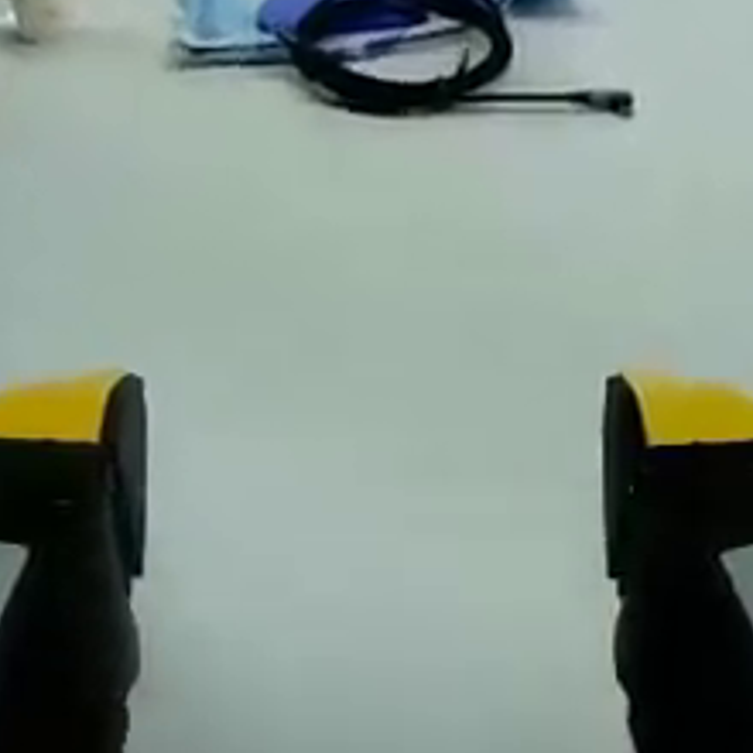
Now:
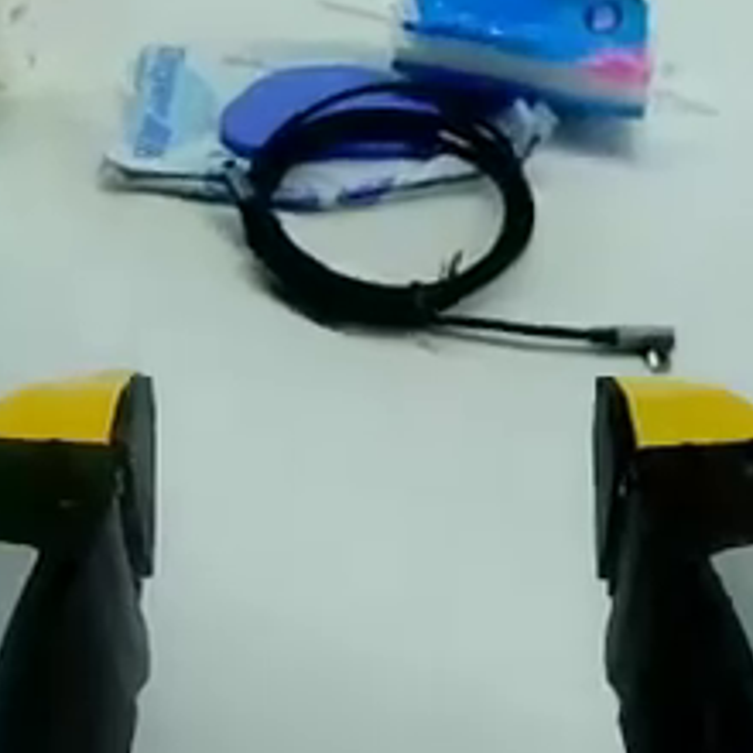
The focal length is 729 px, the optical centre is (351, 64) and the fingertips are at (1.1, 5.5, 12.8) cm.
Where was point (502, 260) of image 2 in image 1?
[494, 69]
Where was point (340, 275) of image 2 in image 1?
[381, 81]
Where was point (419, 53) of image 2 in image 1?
out of view
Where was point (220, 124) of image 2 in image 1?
[257, 18]
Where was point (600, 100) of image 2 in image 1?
out of view
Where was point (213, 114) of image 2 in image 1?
[250, 11]
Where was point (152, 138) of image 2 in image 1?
[204, 30]
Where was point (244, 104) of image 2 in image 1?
[274, 2]
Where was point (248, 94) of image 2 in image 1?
out of view
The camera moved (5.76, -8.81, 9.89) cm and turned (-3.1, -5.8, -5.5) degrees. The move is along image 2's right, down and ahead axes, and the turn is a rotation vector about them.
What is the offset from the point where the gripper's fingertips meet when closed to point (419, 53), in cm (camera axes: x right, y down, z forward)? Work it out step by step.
Same point in image 1: out of view, so can't triangulate
Depth ≈ 37.5 cm
Right of the camera = (x − centre x) × depth ÷ focal length = (419 − 351) × 37.5 ÷ 729 = 3.5 cm
Down from the camera = (y − centre y) × depth ÷ focal length = (53 − 64) × 37.5 ÷ 729 = -0.6 cm
Offset = (right, down, depth) − fingertips = (3.5, -0.6, 37.5) − (1.1, 5.5, 12.8) = (2.4, -6.1, 24.7) cm
Would the fingertips close on that exact spot? no
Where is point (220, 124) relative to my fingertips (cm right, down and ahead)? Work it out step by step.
Same point in image 1: (257, 18)
Lens distortion: small
Corrected for the turn = (257, 18) rotated by (3.1, 5.8, 5.5) degrees = (338, -27)
Parallax in y = -27 − 124 = -151 px
Pixels from centre = -27 − 64 = -91 px
Depth = (focal length × move down − pixels from centre × move ahead) ÷ parallax = (729 × (-8.81) − (-91) × 9.89) ÷ (-151) = (-6422.49 − (-899.99)) ÷ (-151) = -5522.5 ÷ (-151) = 36.6 cm
Right of the camera ≈ -6.7 cm
Down from the camera ≈ 3.1 cm
Offset = (right, down, depth) − fingertips = (-6.7, 3.1, 36.6) − (1.1, 5.5, 12.8) = (-7.8, -2.4, 23.8) cm
Would the fingertips close on that exact spot? no
